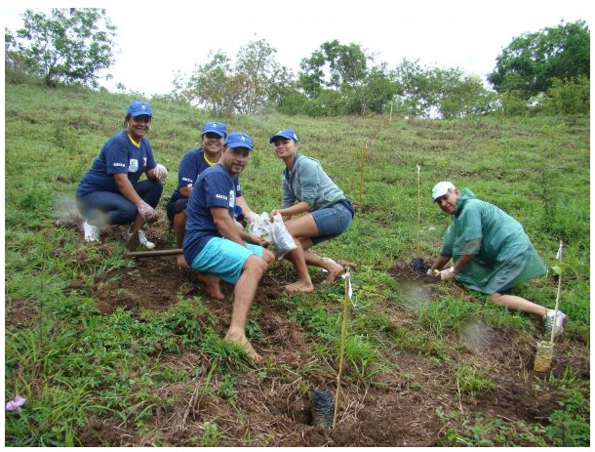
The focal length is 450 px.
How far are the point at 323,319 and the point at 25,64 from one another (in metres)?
15.4

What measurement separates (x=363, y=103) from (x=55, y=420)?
801 inches

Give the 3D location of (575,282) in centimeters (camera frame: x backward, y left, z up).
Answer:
(-487, -302, -61)

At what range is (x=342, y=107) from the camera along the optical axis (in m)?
21.6

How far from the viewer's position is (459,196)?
14.3 feet

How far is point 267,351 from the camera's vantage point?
10.0ft

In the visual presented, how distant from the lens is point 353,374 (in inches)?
116

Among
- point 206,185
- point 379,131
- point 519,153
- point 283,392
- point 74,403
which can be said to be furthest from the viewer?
point 379,131

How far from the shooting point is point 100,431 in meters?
2.15

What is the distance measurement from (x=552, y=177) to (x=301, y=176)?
6793 mm

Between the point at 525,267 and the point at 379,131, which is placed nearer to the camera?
the point at 525,267

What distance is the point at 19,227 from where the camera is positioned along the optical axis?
4352 millimetres

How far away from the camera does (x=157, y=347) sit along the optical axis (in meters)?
2.81

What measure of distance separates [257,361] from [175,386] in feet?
1.83

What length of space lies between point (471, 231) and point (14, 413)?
3.72 metres

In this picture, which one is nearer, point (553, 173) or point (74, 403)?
point (74, 403)

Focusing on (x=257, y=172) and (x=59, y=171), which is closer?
(x=59, y=171)

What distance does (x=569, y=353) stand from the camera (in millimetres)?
3551

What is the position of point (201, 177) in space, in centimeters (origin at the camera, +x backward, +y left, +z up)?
(-345, 74, 37)

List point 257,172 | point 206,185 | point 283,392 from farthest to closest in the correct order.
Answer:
point 257,172, point 206,185, point 283,392

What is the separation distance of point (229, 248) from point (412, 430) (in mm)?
1693

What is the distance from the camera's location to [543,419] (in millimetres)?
2715

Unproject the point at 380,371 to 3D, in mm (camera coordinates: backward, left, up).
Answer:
(-3031, -562, -980)
